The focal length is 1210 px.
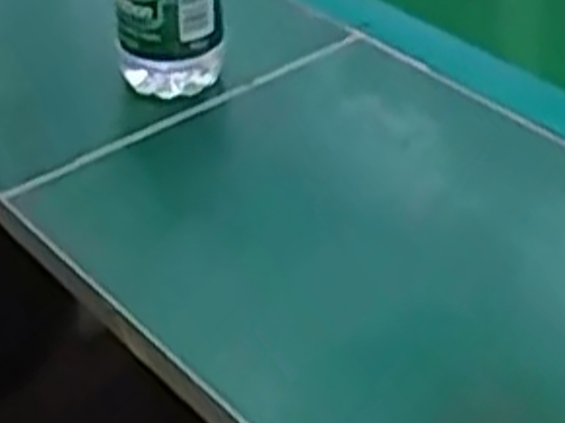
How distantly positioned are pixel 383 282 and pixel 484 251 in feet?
0.171

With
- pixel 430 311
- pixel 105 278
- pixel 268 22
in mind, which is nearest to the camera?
pixel 430 311

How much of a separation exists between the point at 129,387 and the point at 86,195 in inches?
7.40

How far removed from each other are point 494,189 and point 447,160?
0.029 metres

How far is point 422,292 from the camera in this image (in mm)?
594

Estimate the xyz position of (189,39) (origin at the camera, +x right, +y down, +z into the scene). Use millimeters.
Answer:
(-51, -95, 666)

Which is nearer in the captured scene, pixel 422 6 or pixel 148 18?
pixel 148 18

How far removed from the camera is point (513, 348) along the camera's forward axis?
1.865 ft

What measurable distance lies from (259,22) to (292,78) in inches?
1.76

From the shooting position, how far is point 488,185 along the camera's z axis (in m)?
0.607

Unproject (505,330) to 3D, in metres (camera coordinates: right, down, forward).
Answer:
(0.102, 0.055, 0.574)

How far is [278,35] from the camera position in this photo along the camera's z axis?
750mm

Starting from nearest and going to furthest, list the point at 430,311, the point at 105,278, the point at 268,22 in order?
the point at 430,311, the point at 105,278, the point at 268,22

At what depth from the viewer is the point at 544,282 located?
578mm

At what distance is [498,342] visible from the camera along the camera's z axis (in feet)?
1.876

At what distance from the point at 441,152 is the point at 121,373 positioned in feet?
0.920

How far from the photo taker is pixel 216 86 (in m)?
0.707

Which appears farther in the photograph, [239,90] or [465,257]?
[239,90]

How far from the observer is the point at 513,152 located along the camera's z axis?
612 millimetres

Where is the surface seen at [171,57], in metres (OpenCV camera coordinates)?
(-0.062, -0.086, 0.671)

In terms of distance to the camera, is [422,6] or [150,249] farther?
[422,6]

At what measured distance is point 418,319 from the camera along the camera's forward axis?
0.592 meters

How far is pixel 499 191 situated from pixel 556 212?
0.095ft
